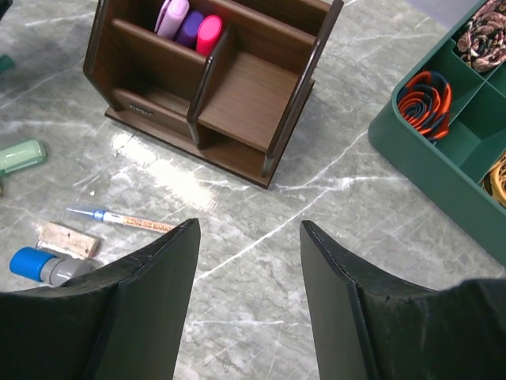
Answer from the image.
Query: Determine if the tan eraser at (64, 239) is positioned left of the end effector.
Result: Yes.
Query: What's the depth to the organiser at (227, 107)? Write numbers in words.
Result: Twenty-eight centimetres.
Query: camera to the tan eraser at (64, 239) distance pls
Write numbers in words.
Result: Thirty-one centimetres.
